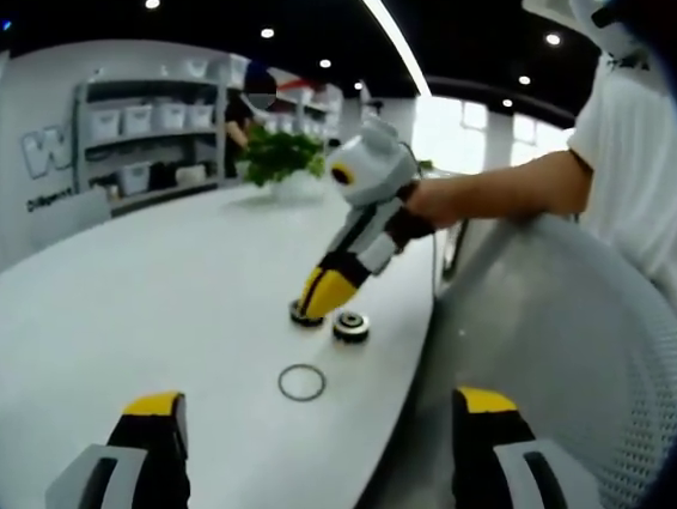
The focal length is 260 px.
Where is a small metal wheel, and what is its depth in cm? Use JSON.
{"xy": [352, 326], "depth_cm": 27.6}
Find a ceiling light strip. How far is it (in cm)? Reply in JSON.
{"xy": [421, 83], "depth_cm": 322.9}
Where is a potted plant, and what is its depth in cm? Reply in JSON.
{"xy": [286, 161], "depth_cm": 82.7}
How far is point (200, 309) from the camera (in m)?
0.323
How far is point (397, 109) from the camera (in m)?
4.229
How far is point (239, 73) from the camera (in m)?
2.094
